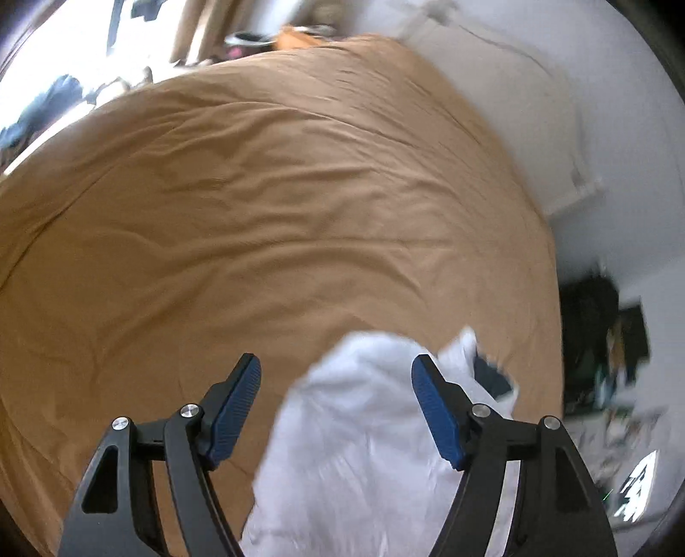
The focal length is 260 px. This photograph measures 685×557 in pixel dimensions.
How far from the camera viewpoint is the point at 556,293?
89.9 centimetres

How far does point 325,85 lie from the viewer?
0.488 m

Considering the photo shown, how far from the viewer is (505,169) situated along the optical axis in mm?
1034

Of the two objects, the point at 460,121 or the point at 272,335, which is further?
the point at 460,121

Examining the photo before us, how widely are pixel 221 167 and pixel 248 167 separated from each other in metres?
0.038

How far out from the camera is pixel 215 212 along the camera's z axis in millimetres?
271

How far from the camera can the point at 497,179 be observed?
0.869 metres

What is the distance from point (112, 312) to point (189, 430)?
209mm

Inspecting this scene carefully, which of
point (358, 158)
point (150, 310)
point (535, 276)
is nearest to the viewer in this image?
point (150, 310)

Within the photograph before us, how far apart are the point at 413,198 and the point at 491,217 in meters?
0.372

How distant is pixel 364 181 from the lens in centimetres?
42.9

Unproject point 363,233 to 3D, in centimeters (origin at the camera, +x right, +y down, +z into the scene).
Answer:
(3.6, -8.0, 38.6)

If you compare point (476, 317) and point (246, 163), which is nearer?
point (246, 163)

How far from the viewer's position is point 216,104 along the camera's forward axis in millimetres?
305

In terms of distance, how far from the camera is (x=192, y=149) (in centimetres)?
27.1

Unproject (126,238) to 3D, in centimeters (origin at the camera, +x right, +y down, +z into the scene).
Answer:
(-22.0, -5.0, 20.4)

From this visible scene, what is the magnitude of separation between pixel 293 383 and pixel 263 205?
0.213m
